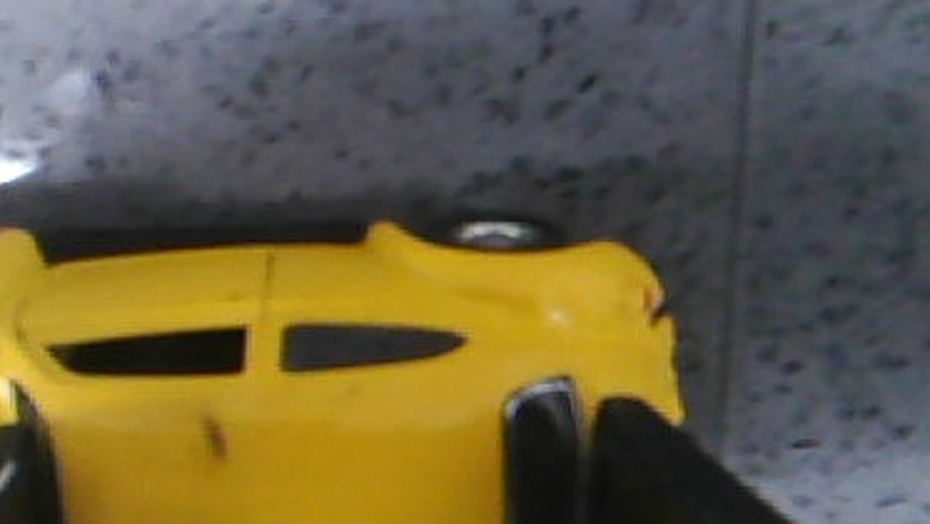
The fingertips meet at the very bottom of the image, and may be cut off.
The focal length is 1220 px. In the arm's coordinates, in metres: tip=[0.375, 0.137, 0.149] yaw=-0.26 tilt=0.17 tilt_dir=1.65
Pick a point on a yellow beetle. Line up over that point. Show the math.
Yellow beetle: pixel (317, 442)
Going straight down, the gripper lands at: (337, 508)
Offset right in the picture ≈ -0.002 m
Offset up in the picture ≈ 0.010 m
Picture right, in the arm's axes = (cos(yaw), sin(yaw)) = (cos(-0.26), sin(-0.26)) = (0.966, -0.257)
Picture up, in the arm's axes = (-sin(yaw), cos(yaw)) = (0.257, 0.966)
Move = offset right · picture right + offset up · picture up = -0.002 · (0.966, -0.257) + 0.010 · (0.257, 0.966) = (0.001, 0.010) m
New position = tip + move = (0.375, 0.137) + (0.001, 0.010) = (0.376, 0.147) m
Distance to move = √(0.001² + 0.010²) = 0.010 m
Lined up before moving (within 0.02 m)? 0.010 < 0.02, so yes
